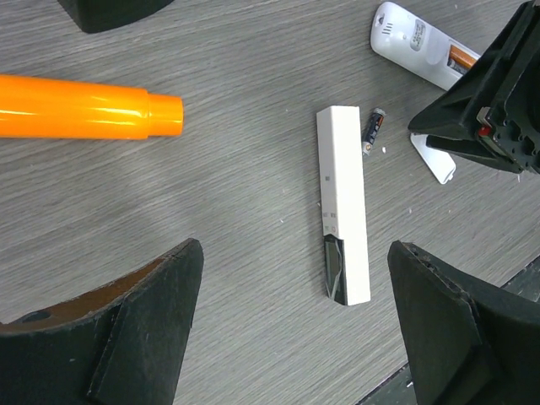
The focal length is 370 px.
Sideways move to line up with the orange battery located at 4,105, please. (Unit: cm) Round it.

left 15

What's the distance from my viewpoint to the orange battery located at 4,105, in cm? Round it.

18

